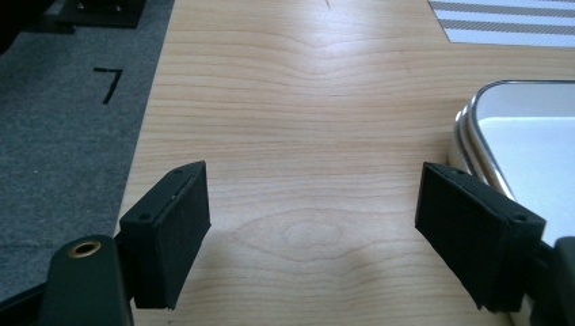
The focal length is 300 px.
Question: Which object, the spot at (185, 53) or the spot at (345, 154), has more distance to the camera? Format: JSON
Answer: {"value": "spot at (185, 53)"}

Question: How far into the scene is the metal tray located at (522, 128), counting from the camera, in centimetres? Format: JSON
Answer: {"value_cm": 16.0}

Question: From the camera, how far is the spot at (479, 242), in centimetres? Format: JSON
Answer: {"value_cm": 7.1}

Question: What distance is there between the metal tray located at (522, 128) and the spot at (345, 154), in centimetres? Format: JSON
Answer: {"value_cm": 10.3}

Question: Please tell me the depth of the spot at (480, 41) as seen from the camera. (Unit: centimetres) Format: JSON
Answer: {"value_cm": 20.7}

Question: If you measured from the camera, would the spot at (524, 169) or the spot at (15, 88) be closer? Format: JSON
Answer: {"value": "spot at (524, 169)"}

